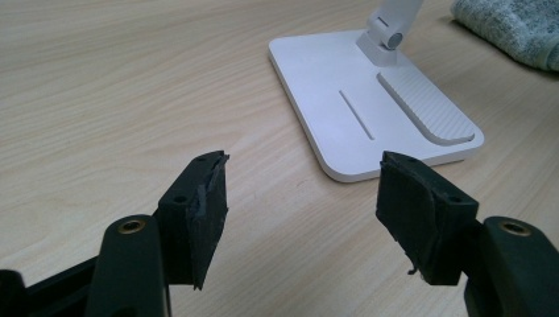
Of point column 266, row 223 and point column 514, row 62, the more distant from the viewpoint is point column 514, row 62.
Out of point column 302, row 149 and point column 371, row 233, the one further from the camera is point column 302, row 149.
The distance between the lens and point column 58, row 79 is 9.1 inches.
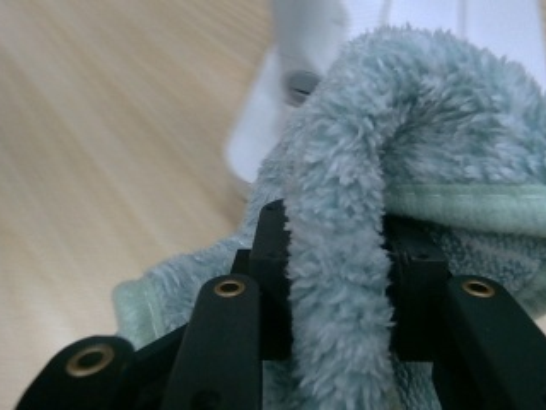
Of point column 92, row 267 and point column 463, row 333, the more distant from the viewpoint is point column 92, row 267.
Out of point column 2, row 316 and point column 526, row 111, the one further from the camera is point column 2, row 316.
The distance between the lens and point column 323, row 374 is 2.5 inches.
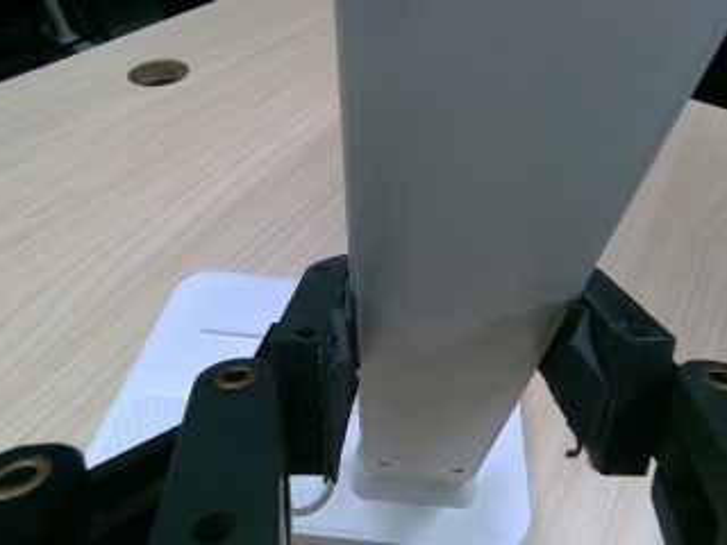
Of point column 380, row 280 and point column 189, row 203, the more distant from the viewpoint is point column 189, row 203.
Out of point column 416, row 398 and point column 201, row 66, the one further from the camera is point column 201, row 66.
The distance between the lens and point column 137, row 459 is 2.6 inches.
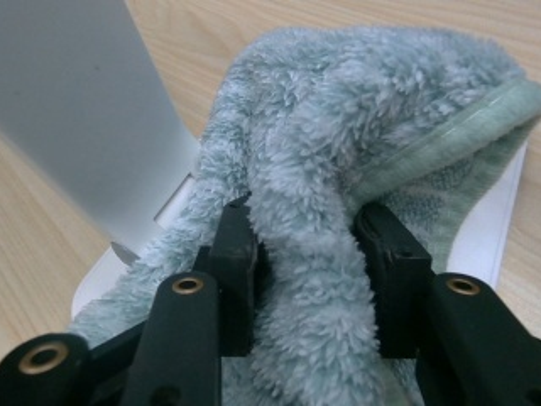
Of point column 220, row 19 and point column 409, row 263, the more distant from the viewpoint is point column 220, row 19.
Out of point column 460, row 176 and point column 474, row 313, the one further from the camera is point column 460, row 176.
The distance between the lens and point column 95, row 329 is 3.3 inches.
